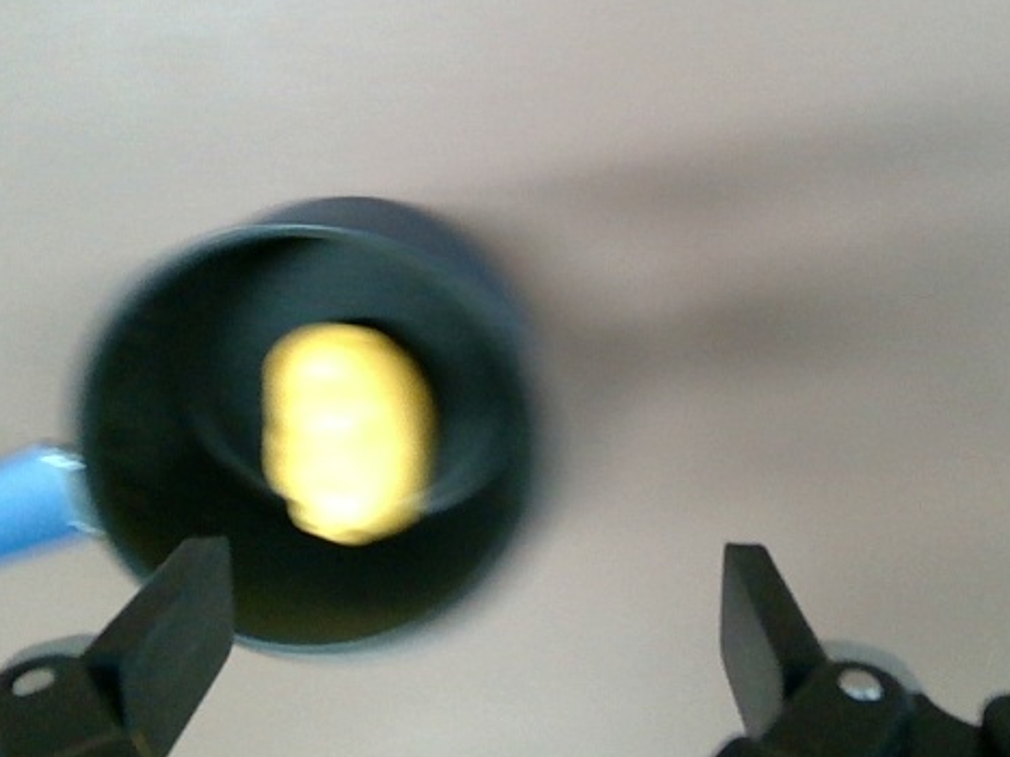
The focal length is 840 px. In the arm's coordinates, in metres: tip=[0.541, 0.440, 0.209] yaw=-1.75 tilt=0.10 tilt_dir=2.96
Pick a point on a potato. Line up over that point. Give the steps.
Potato: pixel (344, 435)
Spot straight below the gripper: (509, 289)
Offset right in the image ≈ -0.065 m
Offset up in the image ≈ -0.045 m
Image right, in the arm's axes = (cos(yaw), sin(yaw)) = (cos(-1.75), sin(-1.75)) = (-0.178, -0.984)
Image up, in the arm's axes = (-sin(yaw), cos(yaw)) = (0.984, -0.178)
Move = offset right * image right + offset up * image up = -0.065 * (-0.178, -0.984) + (-0.045) * (0.984, -0.178) = (-0.033, 0.072) m
Target = tip + move = (0.541, 0.440) + (-0.033, 0.072) = (0.508, 0.512) m
Length of the move = sqrt((-0.033)^2 + 0.072^2) = 0.079 m
Lined up already (within 0.02 m)? 0.079 >= 0.02, so no
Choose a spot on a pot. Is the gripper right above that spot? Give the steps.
Pot: pixel (468, 470)
Spot straight below the gripper: (509, 289)
Offset right in the image ≈ -0.019 m
Offset up in the image ≈ -0.078 m
Image right, in the arm's axes = (cos(yaw), sin(yaw)) = (cos(-1.75), sin(-1.75)) = (-0.178, -0.984)
Image up, in the arm's axes = (-sin(yaw), cos(yaw)) = (0.984, -0.178)
Move = offset right * image right + offset up * image up = -0.019 * (-0.178, -0.984) + (-0.078) * (0.984, -0.178) = (-0.073, 0.033) m
Target = tip + move = (0.541, 0.440) + (-0.073, 0.033) = (0.468, 0.473) m
Length of the move = sqrt((-0.073)^2 + 0.033^2) = 0.080 m
Lined up (within 0.02 m)? 0.080 >= 0.02, so no
